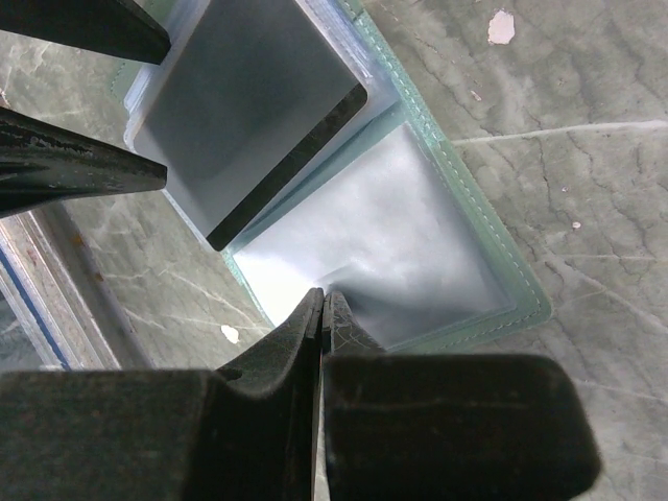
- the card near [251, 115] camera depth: 13.3 centimetres
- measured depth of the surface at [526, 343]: 12.8 centimetres
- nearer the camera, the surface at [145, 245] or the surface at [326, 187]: The surface at [326, 187]
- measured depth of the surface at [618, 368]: 11.8 centimetres
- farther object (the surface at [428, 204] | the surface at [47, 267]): The surface at [47, 267]
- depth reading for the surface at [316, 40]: 11.7 centimetres
